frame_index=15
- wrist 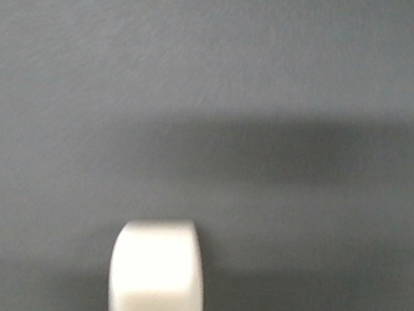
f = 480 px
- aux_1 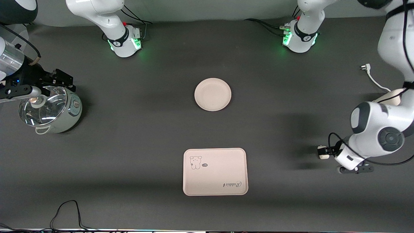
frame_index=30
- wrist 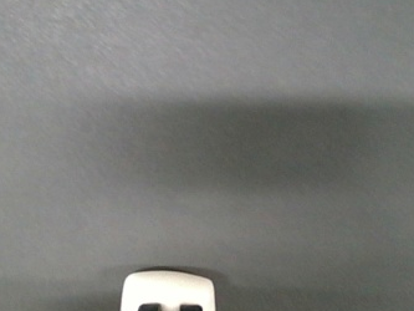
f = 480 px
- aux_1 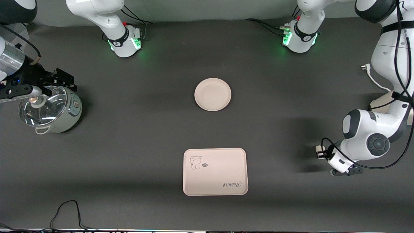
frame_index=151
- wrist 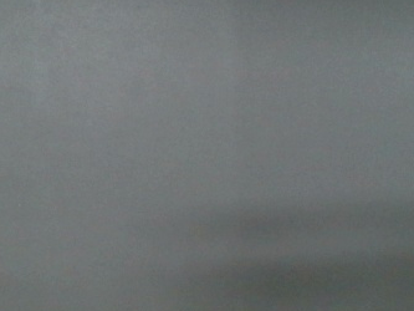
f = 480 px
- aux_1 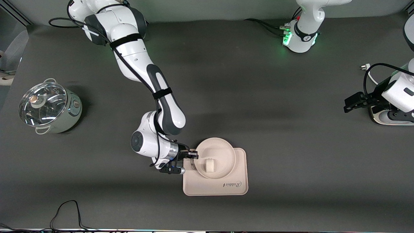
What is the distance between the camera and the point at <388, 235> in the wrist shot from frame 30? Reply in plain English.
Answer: The point at <388, 235> in the wrist shot from frame 30 sits 172 millimetres from the camera.
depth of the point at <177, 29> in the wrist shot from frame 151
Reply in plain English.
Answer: Along the camera's viewing axis, the point at <177, 29> in the wrist shot from frame 151 is 523 millimetres out.
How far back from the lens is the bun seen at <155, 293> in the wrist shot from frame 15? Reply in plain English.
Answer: The camera sees the bun seen at <155, 293> in the wrist shot from frame 15 at a depth of 190 millimetres.
